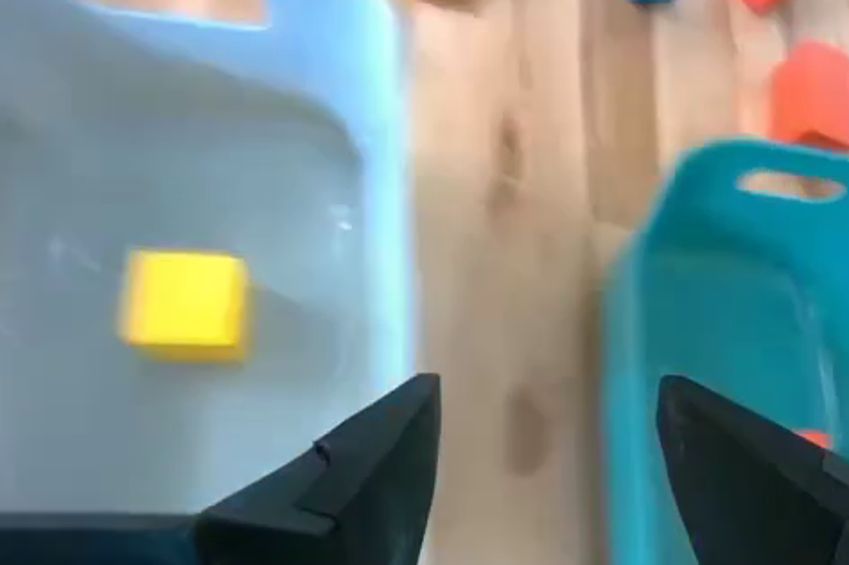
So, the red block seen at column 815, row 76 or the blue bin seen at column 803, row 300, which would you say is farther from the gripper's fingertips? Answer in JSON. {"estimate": "red block"}
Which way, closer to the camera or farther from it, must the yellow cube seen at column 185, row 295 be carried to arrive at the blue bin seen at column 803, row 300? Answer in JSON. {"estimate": "farther"}
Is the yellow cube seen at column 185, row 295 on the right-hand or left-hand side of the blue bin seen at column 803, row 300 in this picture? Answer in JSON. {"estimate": "left"}
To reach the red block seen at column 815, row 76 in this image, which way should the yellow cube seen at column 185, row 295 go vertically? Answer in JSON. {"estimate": "up"}
